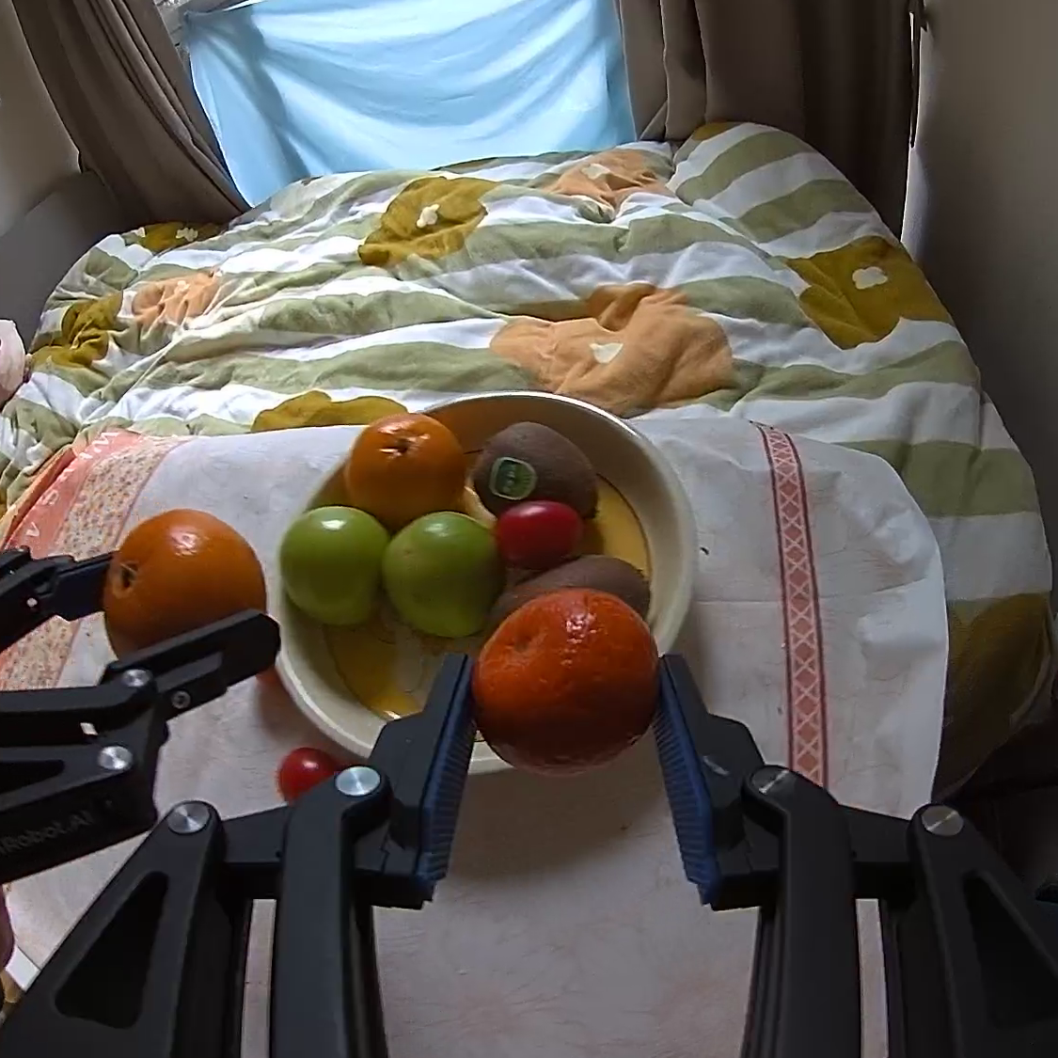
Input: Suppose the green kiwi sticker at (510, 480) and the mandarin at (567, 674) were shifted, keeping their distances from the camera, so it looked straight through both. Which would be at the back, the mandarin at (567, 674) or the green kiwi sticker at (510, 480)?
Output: the green kiwi sticker
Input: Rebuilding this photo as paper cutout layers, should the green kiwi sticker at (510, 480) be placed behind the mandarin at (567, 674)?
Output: yes
